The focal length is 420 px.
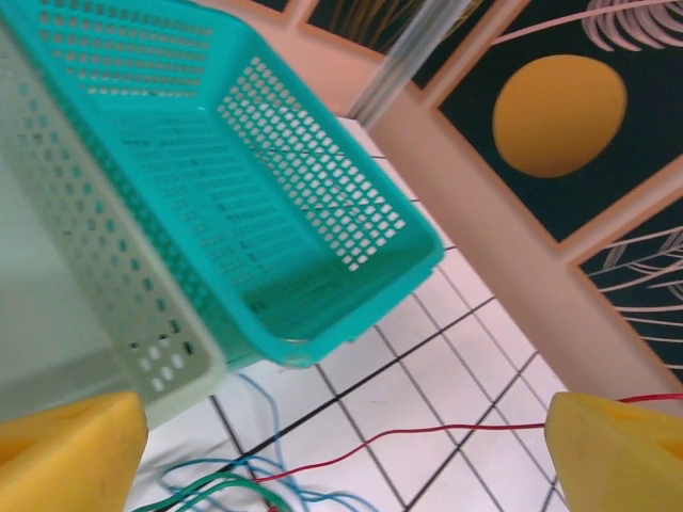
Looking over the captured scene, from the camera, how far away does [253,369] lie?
0.326m

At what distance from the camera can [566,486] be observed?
87mm

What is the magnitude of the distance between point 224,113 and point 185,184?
5.21 inches

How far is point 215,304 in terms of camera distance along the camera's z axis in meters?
0.220

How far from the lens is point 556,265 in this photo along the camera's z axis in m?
0.650

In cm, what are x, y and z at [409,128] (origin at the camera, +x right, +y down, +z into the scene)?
(12.8, -23.9, 77.4)

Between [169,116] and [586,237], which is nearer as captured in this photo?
[169,116]

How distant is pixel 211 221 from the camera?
39.3 cm

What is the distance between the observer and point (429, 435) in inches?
15.46

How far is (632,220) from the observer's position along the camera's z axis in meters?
0.584

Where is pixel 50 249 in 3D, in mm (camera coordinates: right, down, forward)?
(-197, -6, 286)

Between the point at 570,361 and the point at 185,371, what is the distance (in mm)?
618

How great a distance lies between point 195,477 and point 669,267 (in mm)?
629

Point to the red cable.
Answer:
(426,430)

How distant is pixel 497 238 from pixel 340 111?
36.9 centimetres

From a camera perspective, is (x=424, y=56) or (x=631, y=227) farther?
(x=424, y=56)

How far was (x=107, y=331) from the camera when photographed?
10.72 inches

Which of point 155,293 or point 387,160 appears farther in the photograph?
point 387,160
